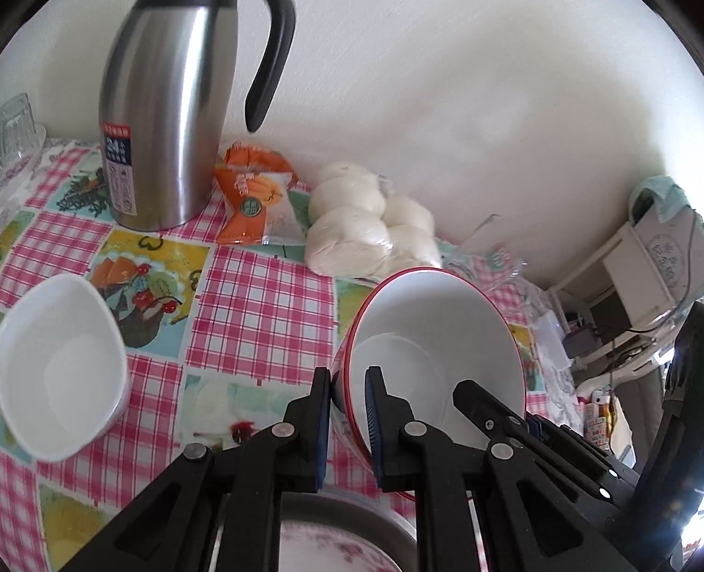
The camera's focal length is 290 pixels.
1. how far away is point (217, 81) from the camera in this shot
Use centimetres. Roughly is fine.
Around 17 centimetres.
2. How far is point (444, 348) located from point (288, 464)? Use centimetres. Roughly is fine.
About 13 centimetres.
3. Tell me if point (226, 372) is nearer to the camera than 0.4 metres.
Yes
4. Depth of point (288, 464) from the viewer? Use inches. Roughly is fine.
Depth: 3 inches.
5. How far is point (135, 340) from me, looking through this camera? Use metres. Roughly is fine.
Its depth is about 0.18 metres.
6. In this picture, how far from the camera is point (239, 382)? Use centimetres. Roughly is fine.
Close to 20 centimetres.
